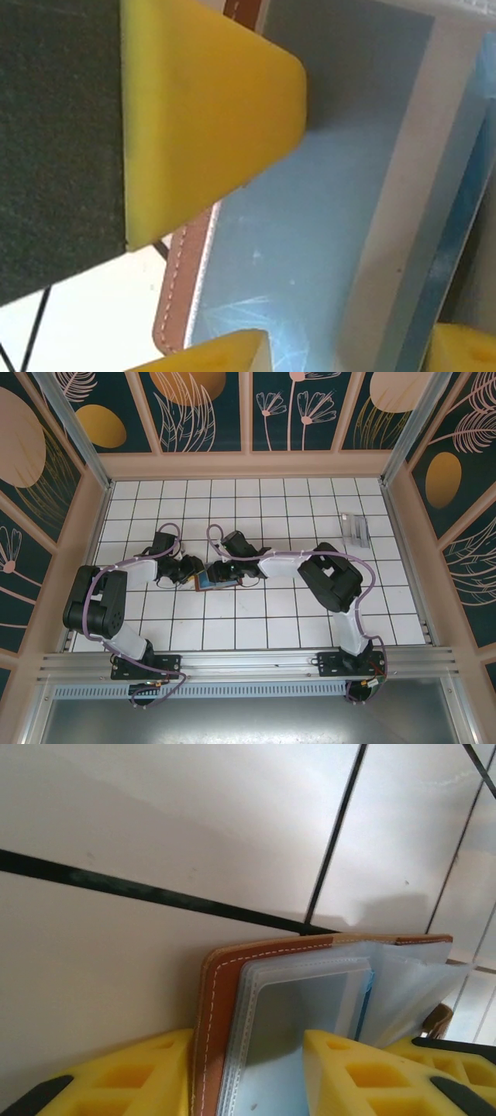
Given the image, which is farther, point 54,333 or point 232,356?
point 54,333

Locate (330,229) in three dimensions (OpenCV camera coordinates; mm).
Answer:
(15, 8, 107)

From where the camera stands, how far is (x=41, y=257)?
0.224 feet

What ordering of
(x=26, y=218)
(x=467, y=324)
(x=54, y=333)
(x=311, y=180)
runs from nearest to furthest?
(x=26, y=218), (x=467, y=324), (x=311, y=180), (x=54, y=333)

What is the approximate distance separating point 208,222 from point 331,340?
40mm

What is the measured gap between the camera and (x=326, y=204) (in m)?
0.107

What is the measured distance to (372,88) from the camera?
3.84 inches

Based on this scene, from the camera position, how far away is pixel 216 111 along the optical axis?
81mm

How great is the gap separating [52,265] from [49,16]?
0.091 ft

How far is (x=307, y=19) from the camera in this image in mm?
108

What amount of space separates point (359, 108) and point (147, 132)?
42 mm

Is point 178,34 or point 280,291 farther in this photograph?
point 280,291

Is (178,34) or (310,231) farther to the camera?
(310,231)

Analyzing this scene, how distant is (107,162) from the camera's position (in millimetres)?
72

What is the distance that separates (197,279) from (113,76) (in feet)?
0.247

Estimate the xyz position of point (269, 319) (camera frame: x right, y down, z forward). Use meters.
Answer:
(0.005, 0.027, 0.121)

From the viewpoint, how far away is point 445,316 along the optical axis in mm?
91

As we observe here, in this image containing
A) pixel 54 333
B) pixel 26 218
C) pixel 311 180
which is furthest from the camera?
pixel 54 333

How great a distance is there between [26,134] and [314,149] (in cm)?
5.6

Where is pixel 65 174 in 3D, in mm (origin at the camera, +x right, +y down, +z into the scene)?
(-20, -1, 68)

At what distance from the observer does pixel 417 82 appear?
0.091m

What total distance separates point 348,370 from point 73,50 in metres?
0.073

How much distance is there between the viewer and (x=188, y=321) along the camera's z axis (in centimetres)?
14.1
